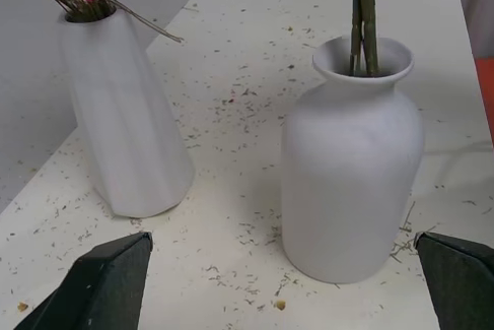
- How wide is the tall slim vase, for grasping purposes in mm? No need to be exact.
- Close to 56 millimeters.
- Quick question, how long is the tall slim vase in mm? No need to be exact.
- Around 126 millimeters long.
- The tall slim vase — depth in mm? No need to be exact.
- The tall slim vase sits about 237 millimeters away.
